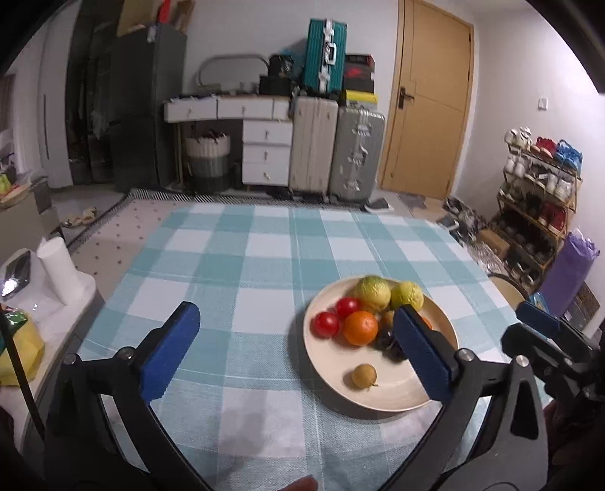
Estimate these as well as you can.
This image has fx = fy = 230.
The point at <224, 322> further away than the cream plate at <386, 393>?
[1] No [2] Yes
2
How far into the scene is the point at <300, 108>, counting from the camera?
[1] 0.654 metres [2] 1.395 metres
2
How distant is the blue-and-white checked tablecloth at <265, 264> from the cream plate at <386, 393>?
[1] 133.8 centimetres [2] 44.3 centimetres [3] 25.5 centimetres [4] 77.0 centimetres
3
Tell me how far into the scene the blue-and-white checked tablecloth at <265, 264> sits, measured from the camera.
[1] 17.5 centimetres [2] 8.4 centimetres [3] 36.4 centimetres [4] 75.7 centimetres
3
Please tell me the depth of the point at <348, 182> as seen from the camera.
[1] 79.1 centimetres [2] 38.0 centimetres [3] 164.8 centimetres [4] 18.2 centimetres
3
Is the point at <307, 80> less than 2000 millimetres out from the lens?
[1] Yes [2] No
1
